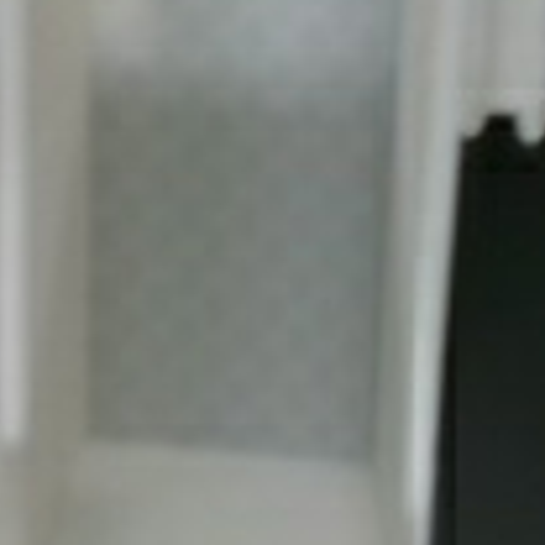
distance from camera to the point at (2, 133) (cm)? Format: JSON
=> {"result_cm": 11.8}
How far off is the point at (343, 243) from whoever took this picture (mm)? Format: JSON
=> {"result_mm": 160}
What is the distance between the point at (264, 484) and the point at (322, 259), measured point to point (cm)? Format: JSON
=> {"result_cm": 2.7}
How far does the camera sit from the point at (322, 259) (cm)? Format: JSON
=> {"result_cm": 16.1}
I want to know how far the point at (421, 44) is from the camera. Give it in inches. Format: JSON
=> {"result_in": 5.1}
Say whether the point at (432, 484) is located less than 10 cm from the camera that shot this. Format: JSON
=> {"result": false}
